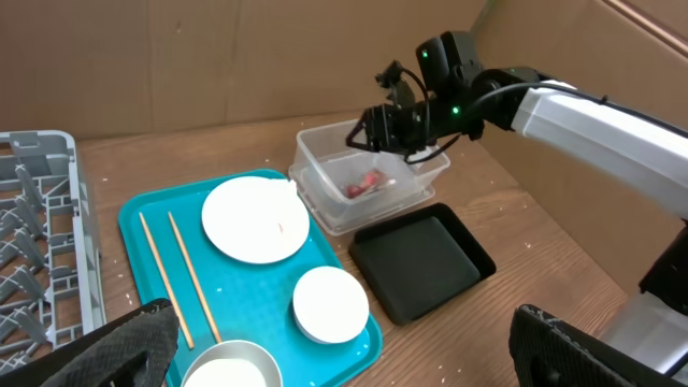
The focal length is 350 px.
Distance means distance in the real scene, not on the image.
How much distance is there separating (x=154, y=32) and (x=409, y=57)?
59.6 cm

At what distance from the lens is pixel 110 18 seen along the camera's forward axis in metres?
0.50

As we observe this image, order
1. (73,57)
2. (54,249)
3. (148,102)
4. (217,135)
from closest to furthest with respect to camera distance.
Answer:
(54,249) → (73,57) → (148,102) → (217,135)

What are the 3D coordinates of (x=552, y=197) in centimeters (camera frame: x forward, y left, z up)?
(94.1, -56.0, -0.8)

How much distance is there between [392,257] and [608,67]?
0.64 meters

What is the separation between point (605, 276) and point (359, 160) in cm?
68.8

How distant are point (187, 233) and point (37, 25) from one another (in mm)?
349

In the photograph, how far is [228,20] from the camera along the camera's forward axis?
592mm

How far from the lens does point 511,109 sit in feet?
1.29

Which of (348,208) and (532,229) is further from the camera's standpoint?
(532,229)

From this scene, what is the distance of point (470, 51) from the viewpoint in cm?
44.5

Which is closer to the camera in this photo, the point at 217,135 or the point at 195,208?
the point at 195,208

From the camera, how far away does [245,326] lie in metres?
0.51

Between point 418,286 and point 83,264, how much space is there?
52.0cm

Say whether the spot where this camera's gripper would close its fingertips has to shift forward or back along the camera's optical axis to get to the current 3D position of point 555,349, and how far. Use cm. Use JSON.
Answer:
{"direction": "back", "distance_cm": 1.9}

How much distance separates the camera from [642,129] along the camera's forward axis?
12.69 inches

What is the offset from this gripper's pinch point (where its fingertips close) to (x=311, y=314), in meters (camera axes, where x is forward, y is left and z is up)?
(0.428, 0.050, -0.147)

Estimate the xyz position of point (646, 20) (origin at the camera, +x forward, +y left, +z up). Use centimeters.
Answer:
(69.6, -60.6, 34.9)

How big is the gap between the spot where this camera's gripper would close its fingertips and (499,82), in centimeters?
38.3

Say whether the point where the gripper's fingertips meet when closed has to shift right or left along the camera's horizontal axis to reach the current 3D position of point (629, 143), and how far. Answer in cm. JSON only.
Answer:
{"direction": "right", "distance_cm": 26.8}

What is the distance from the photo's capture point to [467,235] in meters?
0.75

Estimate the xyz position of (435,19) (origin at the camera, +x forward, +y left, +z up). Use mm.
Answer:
(847, -221, 425)

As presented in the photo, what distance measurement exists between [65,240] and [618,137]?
686 mm

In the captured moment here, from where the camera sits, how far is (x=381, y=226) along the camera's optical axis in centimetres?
68.4

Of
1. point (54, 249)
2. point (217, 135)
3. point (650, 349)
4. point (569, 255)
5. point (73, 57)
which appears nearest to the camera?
point (650, 349)

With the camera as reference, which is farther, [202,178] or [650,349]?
[202,178]

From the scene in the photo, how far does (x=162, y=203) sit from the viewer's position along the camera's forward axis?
594mm
